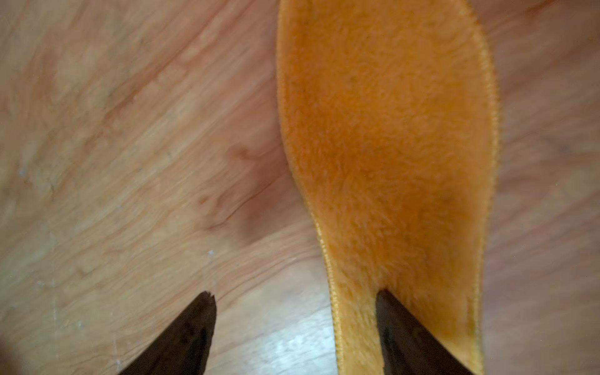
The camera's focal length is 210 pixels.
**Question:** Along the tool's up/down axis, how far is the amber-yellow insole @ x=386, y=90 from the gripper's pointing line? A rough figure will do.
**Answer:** up by 8 cm

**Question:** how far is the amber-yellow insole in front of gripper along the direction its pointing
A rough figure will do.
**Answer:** 3 cm

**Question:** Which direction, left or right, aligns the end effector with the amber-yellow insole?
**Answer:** right

